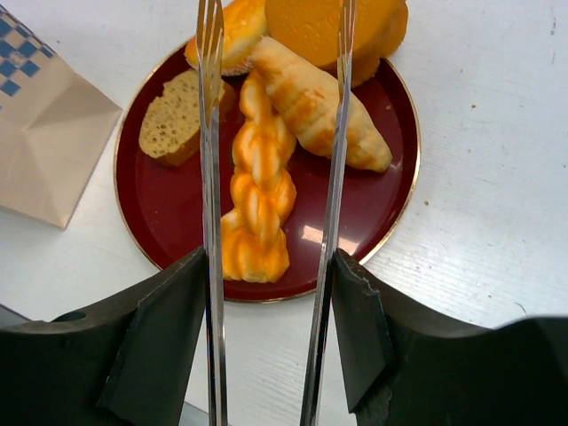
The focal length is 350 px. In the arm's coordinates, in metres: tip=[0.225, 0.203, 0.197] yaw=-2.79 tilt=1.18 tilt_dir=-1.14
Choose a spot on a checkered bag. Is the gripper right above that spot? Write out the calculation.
Checkered bag: at (58, 120)
Going straight down, the gripper lands at: (308, 288)
Gap right in the picture: about -0.240 m
Gap up in the picture: about 0.158 m
Picture right, in the arm's axes = (cos(yaw), sin(yaw)) = (cos(-2.79), sin(-2.79)) = (-0.939, -0.344)
Picture up, in the arm's axes = (-sin(yaw), cos(yaw)) = (0.344, -0.939)
Move = gap right * picture right + gap up * picture up = -0.240 * (-0.939, -0.344) + 0.158 * (0.344, -0.939) = (0.280, -0.066) m
New position = tip + move = (0.225, 0.203) + (0.280, -0.066) = (0.505, 0.137) m
Distance to move = sqrt(0.280^2 + (-0.066)^2) = 0.288 m
Lined up (within 0.02 m)? 0.288 >= 0.02, so no
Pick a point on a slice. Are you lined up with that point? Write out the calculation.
Slice: at (169, 139)
Going straight down, the gripper lands at: (308, 288)
Gap right in the picture: about -0.140 m
Gap up in the picture: about 0.148 m
Picture right, in the arm's axes = (cos(yaw), sin(yaw)) = (cos(-2.79), sin(-2.79)) = (-0.939, -0.344)
Picture up, in the arm's axes = (-sin(yaw), cos(yaw)) = (0.344, -0.939)
Move = gap right * picture right + gap up * picture up = -0.140 * (-0.939, -0.344) + 0.148 * (0.344, -0.939) = (0.182, -0.091) m
New position = tip + move = (0.225, 0.203) + (0.182, -0.091) = (0.407, 0.112) m
Distance to move = sqrt(0.182^2 + (-0.091)^2) = 0.203 m
Lined up (within 0.02 m)? 0.203 >= 0.02, so no
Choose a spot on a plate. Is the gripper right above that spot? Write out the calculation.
Plate: at (158, 197)
Going straight down, the gripper lands at: (308, 288)
Gap right in the picture: about -0.159 m
Gap up in the picture: about 0.097 m
Picture right, in the arm's axes = (cos(yaw), sin(yaw)) = (cos(-2.79), sin(-2.79)) = (-0.939, -0.344)
Picture up, in the arm's axes = (-sin(yaw), cos(yaw)) = (0.344, -0.939)
Move = gap right * picture right + gap up * picture up = -0.159 * (-0.939, -0.344) + 0.097 * (0.344, -0.939) = (0.183, -0.036) m
New position = tip + move = (0.225, 0.203) + (0.183, -0.036) = (0.408, 0.167) m
Distance to move = sqrt(0.183^2 + (-0.036)^2) = 0.187 m
Lined up (within 0.02 m)? 0.187 >= 0.02, so no
